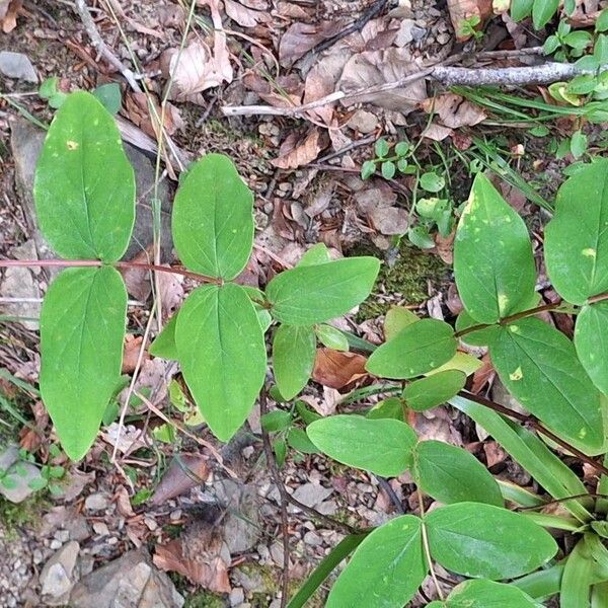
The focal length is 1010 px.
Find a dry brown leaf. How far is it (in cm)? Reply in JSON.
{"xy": [383, 74], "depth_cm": 52.9}
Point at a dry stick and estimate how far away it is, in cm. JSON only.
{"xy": [441, 77], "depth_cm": 52.6}
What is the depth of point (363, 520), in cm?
54.2
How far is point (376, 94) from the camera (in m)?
0.53
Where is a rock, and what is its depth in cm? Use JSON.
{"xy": [144, 181], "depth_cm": 53.4}
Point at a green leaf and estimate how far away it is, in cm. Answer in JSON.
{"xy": [81, 352], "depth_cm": 37.7}
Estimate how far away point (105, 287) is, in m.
0.38
